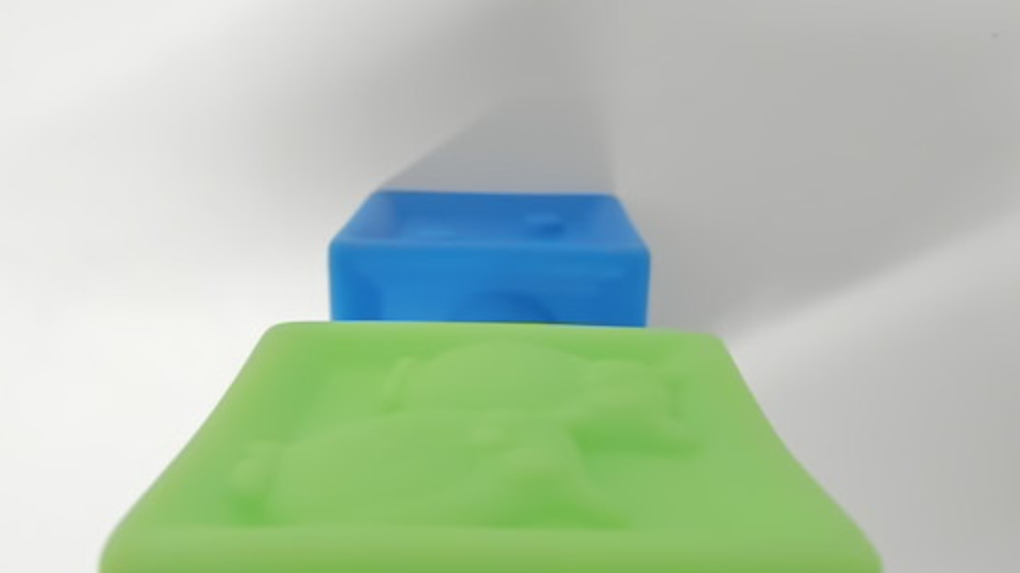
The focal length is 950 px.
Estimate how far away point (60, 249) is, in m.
0.21
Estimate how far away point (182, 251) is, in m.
0.21
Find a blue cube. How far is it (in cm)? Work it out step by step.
Location: (418, 257)
Edge pixels: (330, 254), (648, 260)
Apparent span = √((648 − 330)² + (260 − 254)²) = 318 px
Physical span ≈ 5.4 cm
Distance = focal length × physical span / apparent span = 950 × 5.4 / 318 = 16.1 cm
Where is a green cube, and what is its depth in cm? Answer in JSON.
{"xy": [438, 547], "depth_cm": 7.0}
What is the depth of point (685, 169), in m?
0.21
